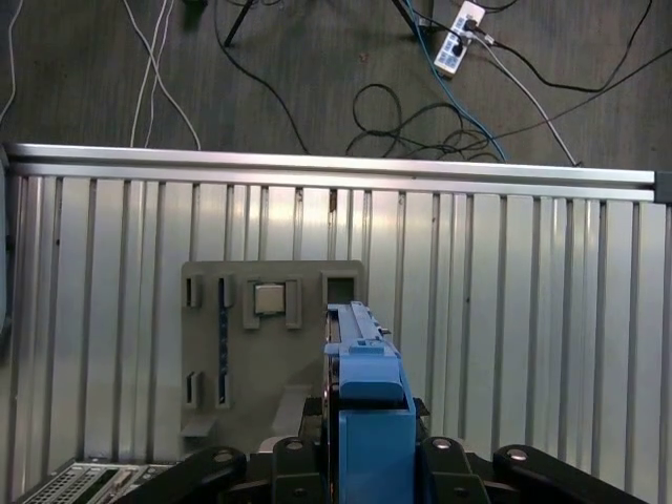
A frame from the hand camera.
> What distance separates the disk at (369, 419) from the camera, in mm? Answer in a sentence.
It's about 113 mm away.
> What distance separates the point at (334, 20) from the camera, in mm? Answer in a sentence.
It's about 1335 mm away.
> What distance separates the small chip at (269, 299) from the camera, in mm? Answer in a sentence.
It's about 464 mm away.
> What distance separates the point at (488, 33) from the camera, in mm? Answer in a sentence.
It's about 1352 mm away.
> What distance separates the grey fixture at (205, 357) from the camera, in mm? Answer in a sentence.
It's about 470 mm away.
